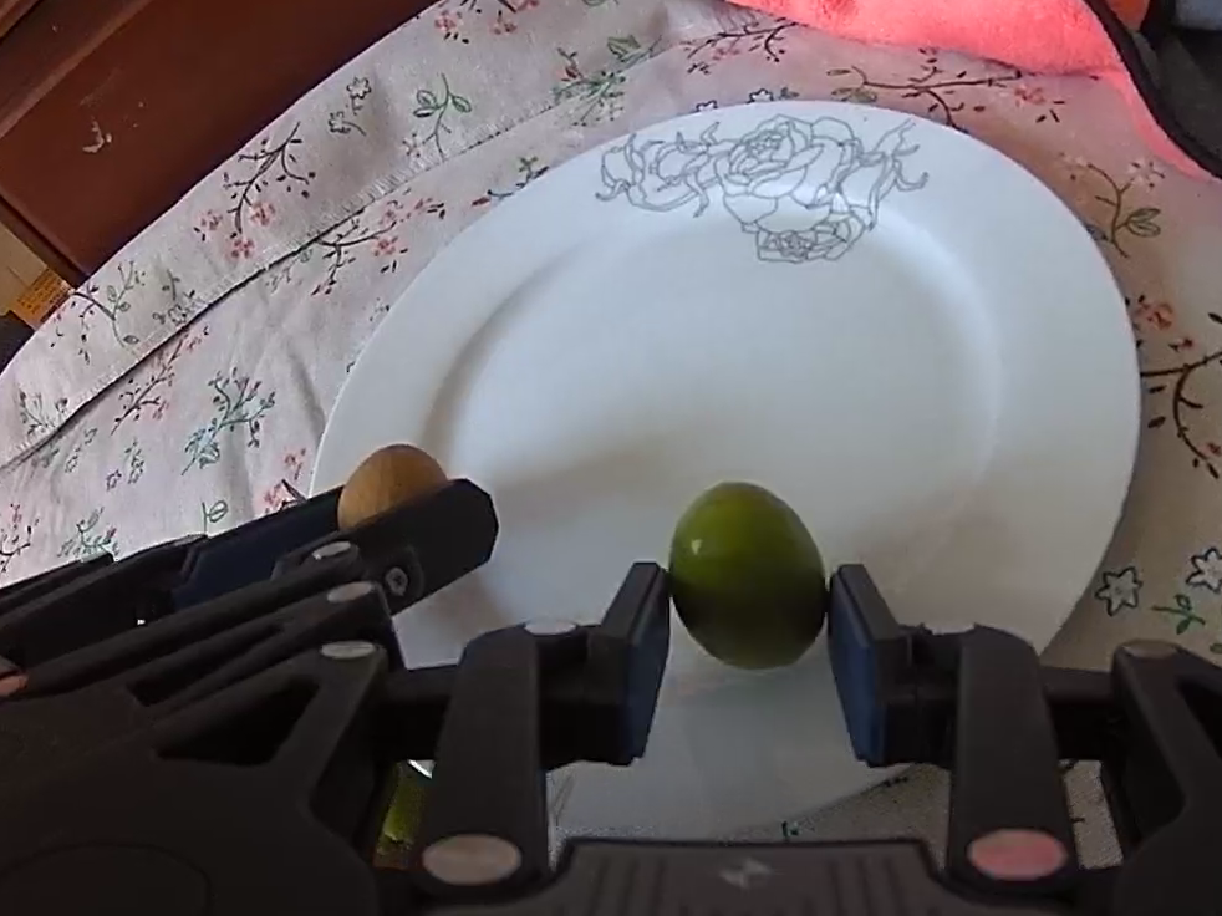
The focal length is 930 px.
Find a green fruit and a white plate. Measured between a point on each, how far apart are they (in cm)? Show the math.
Green fruit: pixel (744, 568), depth ≈ 13.8 cm
White plate: pixel (849, 310), depth ≈ 22.7 cm
Difference across the image ≈ 5.2 cm
Depth difference = 22.7 − 13.8 = 8.9 cm
Distance = √(difference across the image² + depth difference²) = √(5.2² + 8.9²) = 10.3 cm
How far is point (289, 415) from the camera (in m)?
0.279
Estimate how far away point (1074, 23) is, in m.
0.227
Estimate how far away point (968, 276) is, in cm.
21.7
